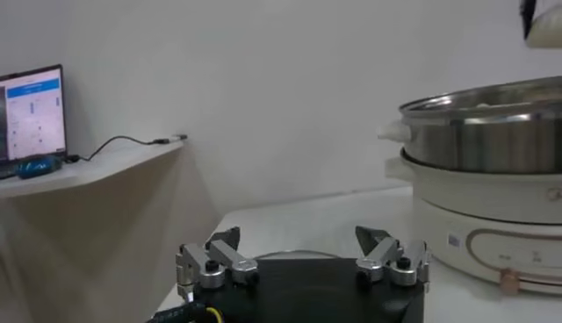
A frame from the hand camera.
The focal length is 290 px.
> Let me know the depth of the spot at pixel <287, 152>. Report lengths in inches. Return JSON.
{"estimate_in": 29.0}
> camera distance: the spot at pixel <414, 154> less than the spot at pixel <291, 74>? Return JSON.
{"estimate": true}
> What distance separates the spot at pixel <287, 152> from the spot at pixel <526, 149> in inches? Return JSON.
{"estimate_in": 20.1}
